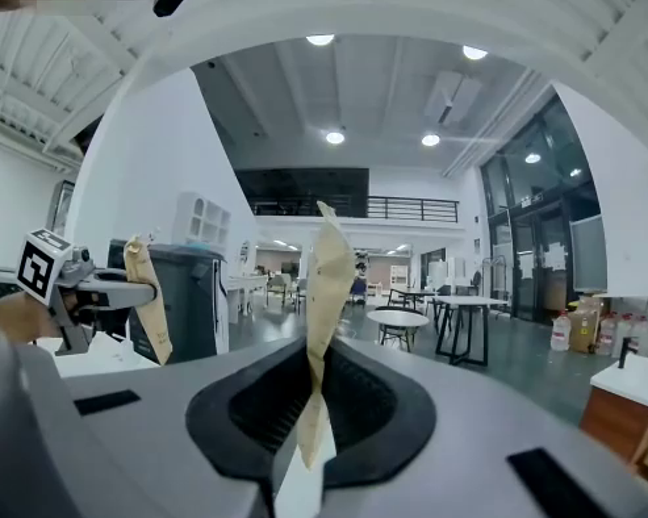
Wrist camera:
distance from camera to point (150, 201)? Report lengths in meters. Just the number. 1.863
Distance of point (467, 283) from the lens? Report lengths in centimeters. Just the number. 558.1
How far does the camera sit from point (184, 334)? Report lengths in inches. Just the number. 41.2
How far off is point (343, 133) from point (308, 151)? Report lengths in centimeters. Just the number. 148.5
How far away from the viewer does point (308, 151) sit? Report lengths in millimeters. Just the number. 6713
